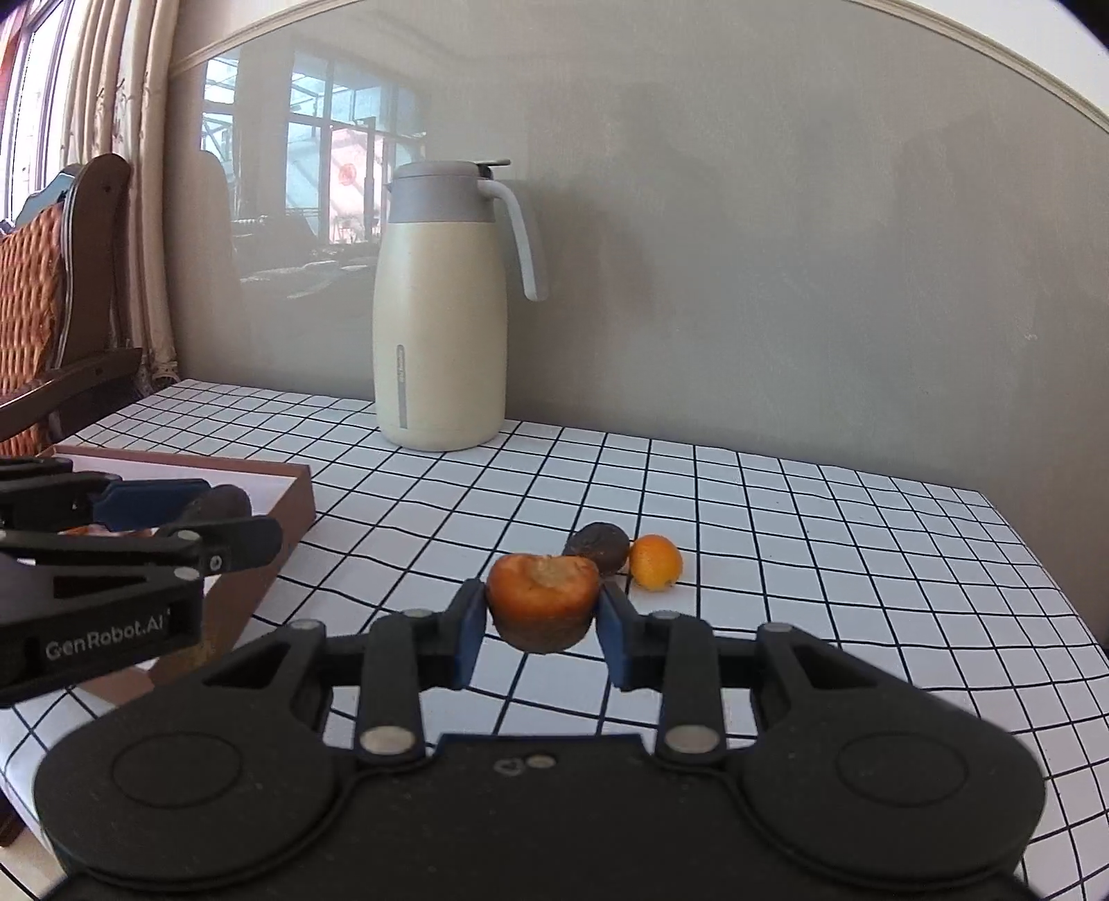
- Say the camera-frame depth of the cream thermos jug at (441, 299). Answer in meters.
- Approximately 0.433 m.
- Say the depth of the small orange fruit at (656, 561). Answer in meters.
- Approximately 0.311 m.
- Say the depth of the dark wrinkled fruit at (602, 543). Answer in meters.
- Approximately 0.320 m.
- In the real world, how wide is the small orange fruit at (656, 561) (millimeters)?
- Approximately 33 mm.
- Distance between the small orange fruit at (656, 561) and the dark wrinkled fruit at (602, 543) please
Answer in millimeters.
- Approximately 36 mm.
